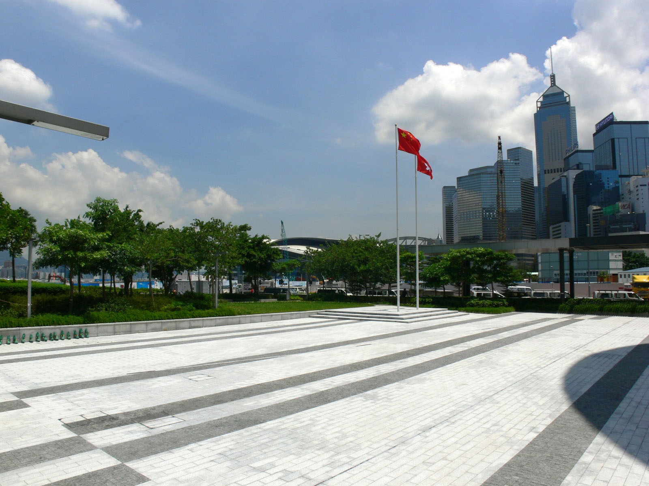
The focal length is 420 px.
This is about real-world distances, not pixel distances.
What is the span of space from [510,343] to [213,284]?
20.6 meters

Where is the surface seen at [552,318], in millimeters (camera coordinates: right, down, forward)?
(14226, 4700, 26062)

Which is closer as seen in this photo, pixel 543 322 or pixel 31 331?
pixel 31 331

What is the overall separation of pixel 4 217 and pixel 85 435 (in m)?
19.8

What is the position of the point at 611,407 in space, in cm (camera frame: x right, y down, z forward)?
(518, 298, 754)

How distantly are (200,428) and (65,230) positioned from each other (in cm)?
1610

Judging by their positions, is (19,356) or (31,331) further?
(31,331)

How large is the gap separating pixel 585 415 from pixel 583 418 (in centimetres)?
22

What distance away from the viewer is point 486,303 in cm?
3259

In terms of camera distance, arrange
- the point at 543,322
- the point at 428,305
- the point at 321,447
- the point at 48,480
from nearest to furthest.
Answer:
the point at 48,480 → the point at 321,447 → the point at 543,322 → the point at 428,305

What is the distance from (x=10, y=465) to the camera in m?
5.11

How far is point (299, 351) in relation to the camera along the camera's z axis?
521 inches

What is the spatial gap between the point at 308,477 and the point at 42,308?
802 inches

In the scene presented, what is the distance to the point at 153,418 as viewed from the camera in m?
6.86

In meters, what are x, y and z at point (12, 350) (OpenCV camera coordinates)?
(-10.01, 3.47, 13.38)

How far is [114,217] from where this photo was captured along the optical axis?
2477 cm

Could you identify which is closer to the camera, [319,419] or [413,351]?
[319,419]

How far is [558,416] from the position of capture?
23.1ft

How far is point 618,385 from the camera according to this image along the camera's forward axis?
29.9 ft

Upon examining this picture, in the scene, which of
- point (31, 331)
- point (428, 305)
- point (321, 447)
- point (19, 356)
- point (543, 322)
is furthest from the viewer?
point (428, 305)

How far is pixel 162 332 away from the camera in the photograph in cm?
1866

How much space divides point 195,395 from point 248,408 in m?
1.48

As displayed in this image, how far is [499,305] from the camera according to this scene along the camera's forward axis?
32656 millimetres
